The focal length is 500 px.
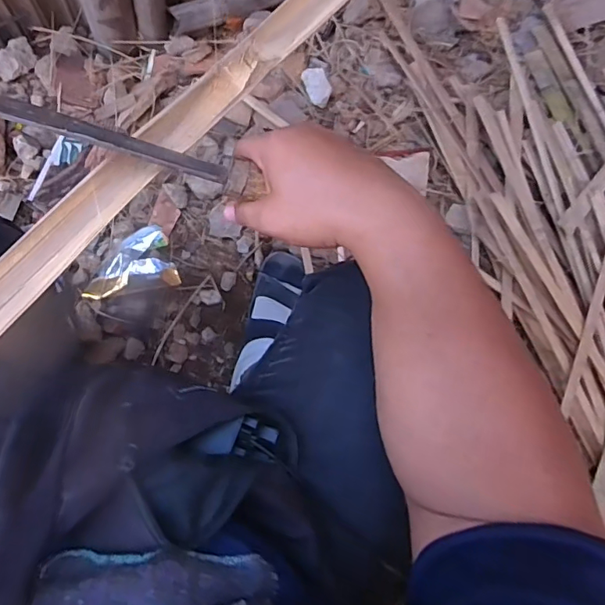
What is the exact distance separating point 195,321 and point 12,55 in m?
0.507

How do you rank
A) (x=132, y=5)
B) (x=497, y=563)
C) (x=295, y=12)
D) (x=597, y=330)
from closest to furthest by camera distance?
1. (x=497, y=563)
2. (x=295, y=12)
3. (x=132, y=5)
4. (x=597, y=330)

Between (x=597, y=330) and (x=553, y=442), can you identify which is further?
(x=597, y=330)

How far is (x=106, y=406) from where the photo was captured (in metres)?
0.359

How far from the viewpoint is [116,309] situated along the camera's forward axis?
752 mm

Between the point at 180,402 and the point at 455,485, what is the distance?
0.184 metres

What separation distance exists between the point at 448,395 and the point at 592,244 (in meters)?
0.592

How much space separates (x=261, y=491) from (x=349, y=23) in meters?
0.731

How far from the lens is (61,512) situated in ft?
0.898

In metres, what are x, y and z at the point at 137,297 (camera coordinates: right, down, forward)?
(-0.268, -0.009, 0.764)

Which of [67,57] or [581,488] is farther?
[67,57]

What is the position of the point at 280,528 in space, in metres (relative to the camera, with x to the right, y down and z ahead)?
(-0.022, 0.152, 0.369)

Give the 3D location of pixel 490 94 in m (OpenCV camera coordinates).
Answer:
(0.289, -0.344, 0.862)

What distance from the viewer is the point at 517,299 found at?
2.711 ft

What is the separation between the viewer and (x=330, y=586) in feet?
1.211

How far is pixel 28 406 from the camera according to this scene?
0.353m

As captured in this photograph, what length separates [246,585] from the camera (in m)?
0.329

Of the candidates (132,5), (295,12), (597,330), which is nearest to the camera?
(295,12)

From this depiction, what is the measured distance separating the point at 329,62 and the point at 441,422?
0.650m

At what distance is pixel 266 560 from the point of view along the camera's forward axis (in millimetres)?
355

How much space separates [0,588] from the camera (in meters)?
0.230

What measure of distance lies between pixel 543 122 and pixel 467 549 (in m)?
0.704
